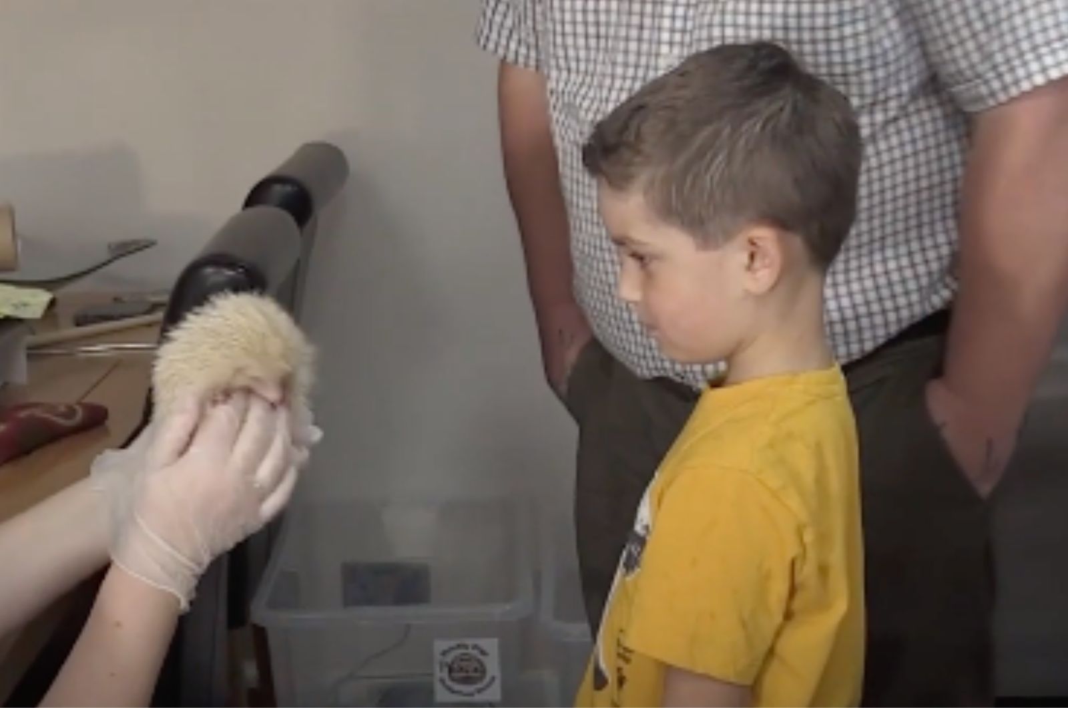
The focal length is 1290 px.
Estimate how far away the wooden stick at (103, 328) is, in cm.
157.6
